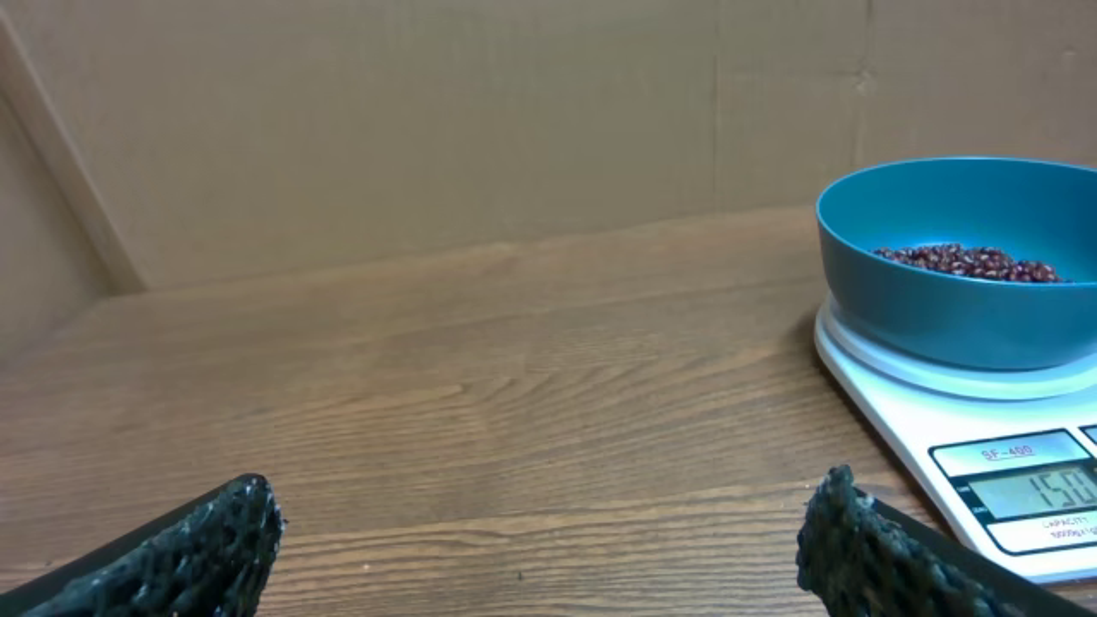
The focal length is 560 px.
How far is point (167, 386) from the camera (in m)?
0.454
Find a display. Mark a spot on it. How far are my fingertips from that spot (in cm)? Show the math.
Where the fingertips would meet: pixel (545, 507), depth ≈ 9.5 cm
Display: pixel (1041, 491), depth ≈ 24.2 cm
Forward = object depth - fingertip depth = 24.2 - 9.5 = 14.7 cm
Right of the fingertips ≈ 21.6 cm
Down from the fingertips ≈ 4.6 cm
Distance = √(forward² + right² + down²) = √(14.7² + 21.6² + 4.6²) = 26.5 cm
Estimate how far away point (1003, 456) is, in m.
0.257
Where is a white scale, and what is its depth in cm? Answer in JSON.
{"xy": [988, 431], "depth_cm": 26.8}
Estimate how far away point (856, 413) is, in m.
0.319
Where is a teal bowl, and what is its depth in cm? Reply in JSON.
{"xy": [1012, 204], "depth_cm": 34.6}
